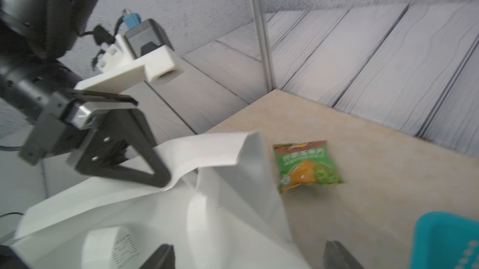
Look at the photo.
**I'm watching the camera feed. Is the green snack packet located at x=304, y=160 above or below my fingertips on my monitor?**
Above.

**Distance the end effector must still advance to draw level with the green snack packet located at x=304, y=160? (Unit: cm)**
~28.8 cm.

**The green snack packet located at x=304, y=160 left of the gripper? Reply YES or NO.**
NO.

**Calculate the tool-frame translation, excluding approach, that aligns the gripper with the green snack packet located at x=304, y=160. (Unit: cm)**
Right: 11.7 cm / down: 14.9 cm.

